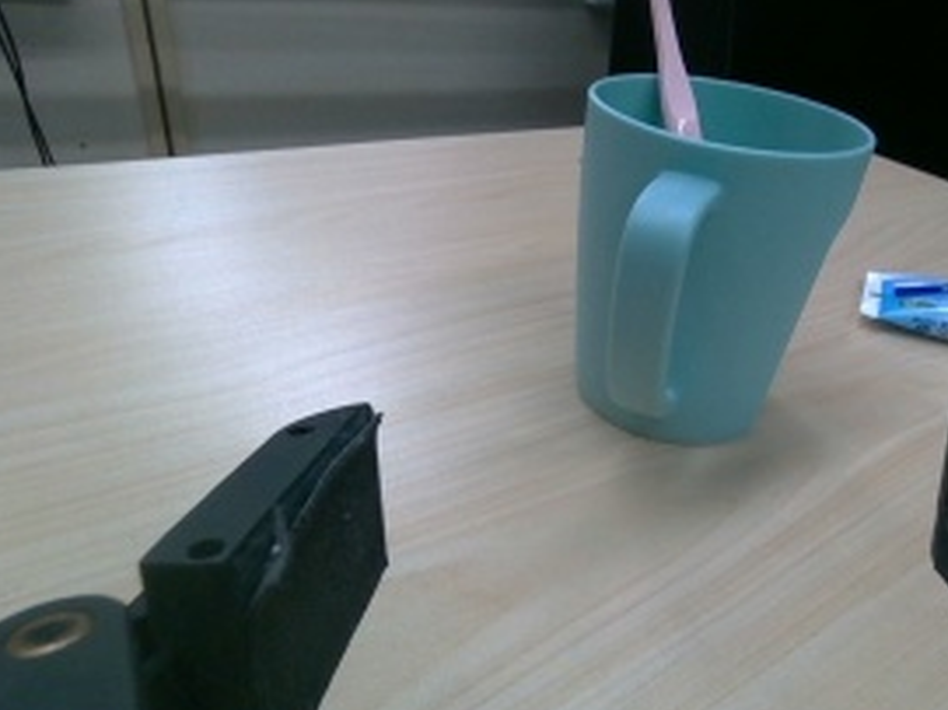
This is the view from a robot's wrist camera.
Is a gripper opening of 2 inches too small to fit around the mug at pixel (715,215)? Yes
To get to the toothbrush at pixel (680,106), does the mug at pixel (715,215) need to travel up or down in the frame? Up
